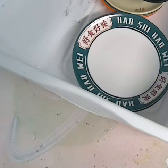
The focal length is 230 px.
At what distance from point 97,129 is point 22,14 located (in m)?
0.196

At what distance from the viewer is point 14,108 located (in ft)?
1.456

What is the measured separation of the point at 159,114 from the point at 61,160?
175mm

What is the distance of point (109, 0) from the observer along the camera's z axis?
462 mm

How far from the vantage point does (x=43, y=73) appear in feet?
0.988

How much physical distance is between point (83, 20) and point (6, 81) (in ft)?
0.537

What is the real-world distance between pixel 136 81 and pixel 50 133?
0.531ft

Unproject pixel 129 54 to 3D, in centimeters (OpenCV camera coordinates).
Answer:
(8.3, -5.0, 43.3)

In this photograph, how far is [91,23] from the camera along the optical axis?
440 mm

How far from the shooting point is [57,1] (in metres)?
0.435

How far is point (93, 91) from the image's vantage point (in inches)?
16.12

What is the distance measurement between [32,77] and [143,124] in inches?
5.32

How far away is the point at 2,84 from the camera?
458 millimetres

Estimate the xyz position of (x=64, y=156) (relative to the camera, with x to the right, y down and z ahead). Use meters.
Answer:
(-0.026, 0.110, 0.411)

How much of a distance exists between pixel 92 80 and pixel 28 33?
0.112 metres

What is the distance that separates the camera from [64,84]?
11.62 inches

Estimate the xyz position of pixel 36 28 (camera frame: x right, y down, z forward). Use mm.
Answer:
(-65, -79, 410)

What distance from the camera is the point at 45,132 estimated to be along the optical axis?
0.426 m
